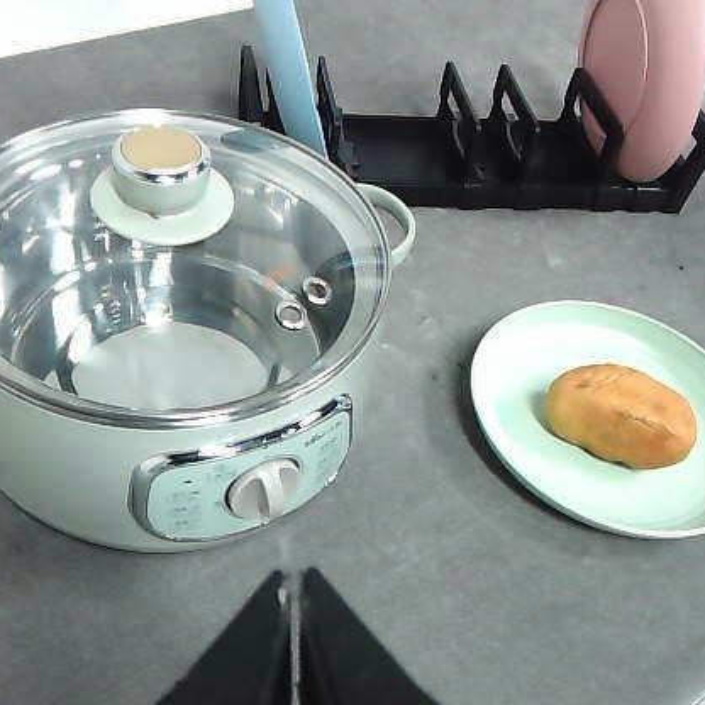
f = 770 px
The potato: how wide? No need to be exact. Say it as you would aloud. six centimetres
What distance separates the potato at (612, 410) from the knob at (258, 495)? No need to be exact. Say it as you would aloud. twenty-five centimetres
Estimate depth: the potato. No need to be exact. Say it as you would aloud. fifty centimetres
